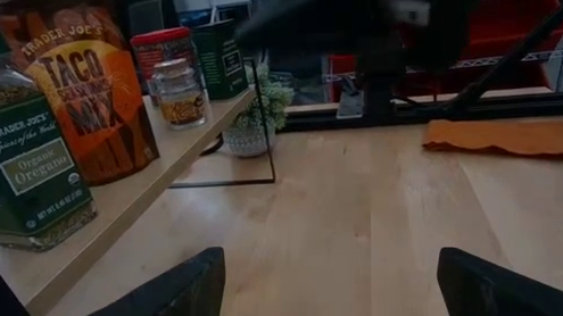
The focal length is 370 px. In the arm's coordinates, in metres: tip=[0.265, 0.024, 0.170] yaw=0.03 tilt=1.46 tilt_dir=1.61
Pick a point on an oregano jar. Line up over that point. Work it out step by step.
Oregano jar: at (11, 152)
Going straight down, the gripper lands: below the image
Gap right in the image ≈ -0.145 m
Gap up in the image ≈ 0.075 m
Image right, in the arm's axes = (cos(yaw), sin(yaw)) = (cos(0.03), sin(0.03)) = (1.000, 0.030)
Image up, in the arm's axes = (-sin(yaw), cos(yaw)) = (-0.030, 1.000)
Move = gap right * image right + gap up * image up = -0.145 * (1.000, 0.030) + 0.075 * (-0.030, 1.000) = (-0.147, 0.071) m
Target = tip + move = (0.265, 0.024) + (-0.147, 0.071) = (0.118, 0.095) m
Length of the move = sqrt((-0.147)^2 + 0.071^2) = 0.163 m
Lined up before the move (within 0.02 m)? 0.163 >= 0.02, so no
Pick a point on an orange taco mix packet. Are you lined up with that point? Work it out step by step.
Orange taco mix packet: at (88, 90)
Going straight down, the gripper lands: below the image
Gap right in the image ≈ -0.144 m
Gap up in the image ≈ 0.155 m
Image right, in the arm's axes = (cos(yaw), sin(yaw)) = (cos(0.03), sin(0.03)) = (1.000, 0.030)
Image up, in the arm's axes = (-sin(yaw), cos(yaw)) = (-0.030, 1.000)
Move = gap right * image right + gap up * image up = -0.144 * (1.000, 0.030) + 0.155 * (-0.030, 1.000) = (-0.149, 0.151) m
Target = tip + move = (0.265, 0.024) + (-0.149, 0.151) = (0.116, 0.175) m
Length of the move = sqrt((-0.149)^2 + 0.151^2) = 0.212 m
Lined up (within 0.02 m)? 0.212 >= 0.02, so no
